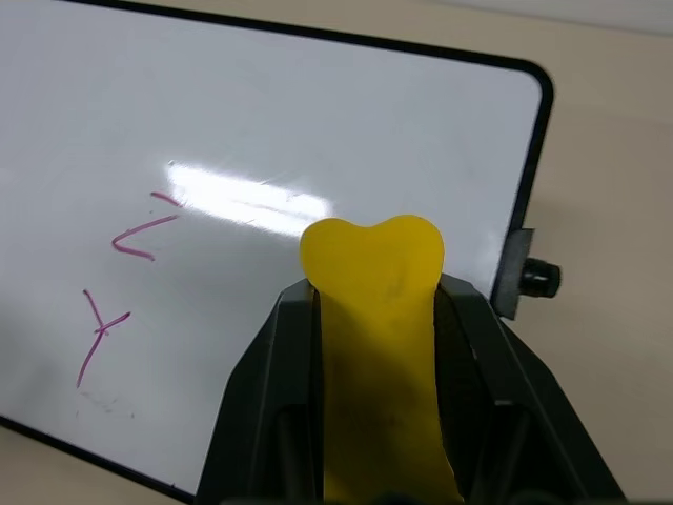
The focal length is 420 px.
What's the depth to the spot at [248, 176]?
The depth is 17.3 cm.
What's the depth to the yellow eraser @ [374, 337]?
The depth is 8.9 cm.
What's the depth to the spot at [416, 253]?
The depth is 9.1 cm.
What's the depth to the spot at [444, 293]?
The depth is 8.5 cm.
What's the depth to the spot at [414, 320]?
The depth is 8.8 cm.
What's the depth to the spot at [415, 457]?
The depth is 8.4 cm.
